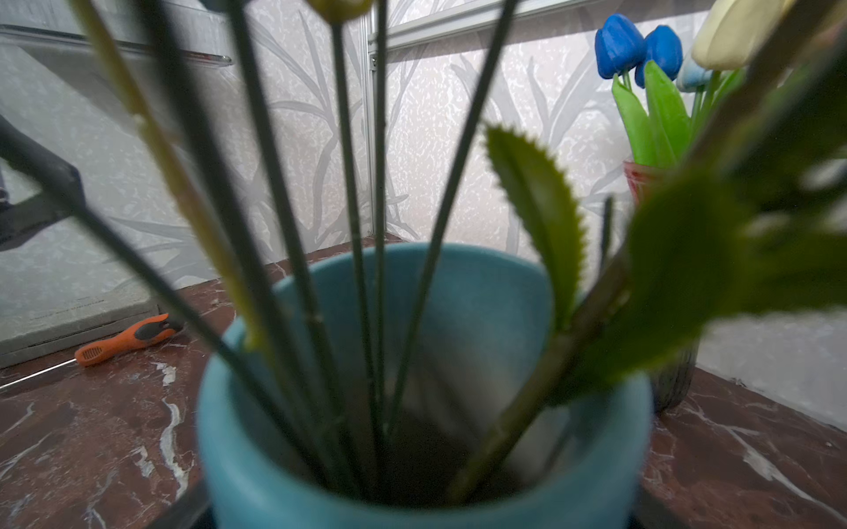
Using a heat-style depth colormap where near is light and far is dark, would the screwdriver located at x=154, y=329 or the blue vase located at x=571, y=467 be the darker patch? Answer the screwdriver located at x=154, y=329 or the blue vase located at x=571, y=467. -> the screwdriver
Suppose the blue vase located at x=571, y=467 stays put and the screwdriver located at x=154, y=329 is blown toward it. Would the screwdriver located at x=154, y=329 drift to the right in the photo? -> yes
If I tell someone to run a cable straight from the camera to one object, which needs more cable, the blue vase located at x=571, y=467 or the screwdriver located at x=154, y=329? -> the screwdriver
Would the screwdriver located at x=154, y=329 get closer to the centre if the camera's view shifted right? -> no
